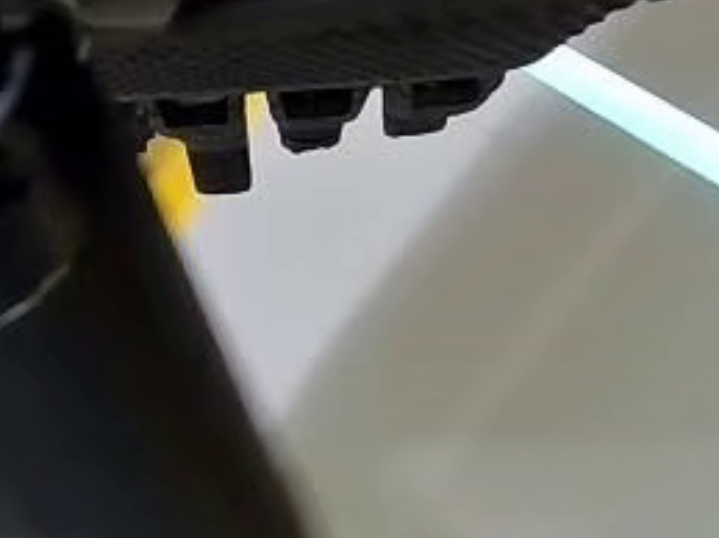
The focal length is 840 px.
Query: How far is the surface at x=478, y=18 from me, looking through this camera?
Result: 2.5 in
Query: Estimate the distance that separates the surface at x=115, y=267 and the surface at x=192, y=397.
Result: 0.5 in
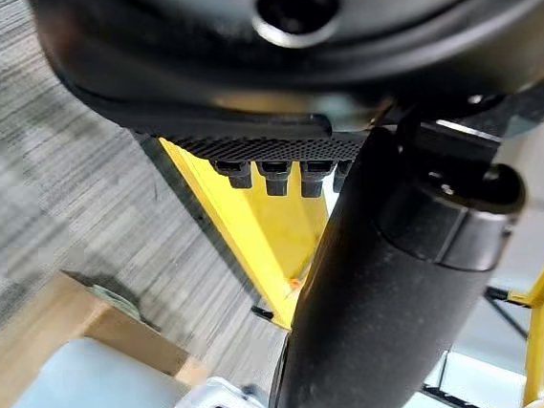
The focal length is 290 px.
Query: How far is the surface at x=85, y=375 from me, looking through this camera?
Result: 19.1 in
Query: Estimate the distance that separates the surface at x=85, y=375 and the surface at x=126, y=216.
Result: 13.8 in
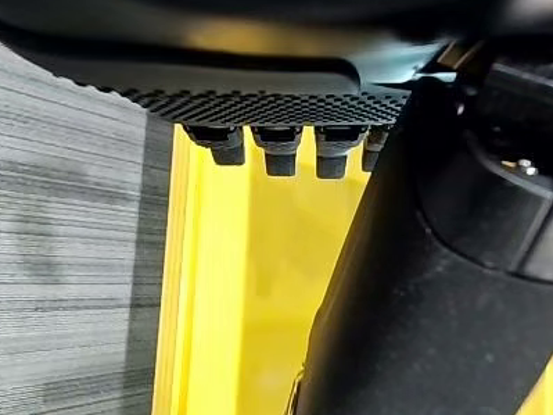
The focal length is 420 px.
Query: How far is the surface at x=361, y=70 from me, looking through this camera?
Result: 2.4 in
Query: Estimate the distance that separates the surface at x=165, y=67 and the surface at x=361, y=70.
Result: 1.1 in
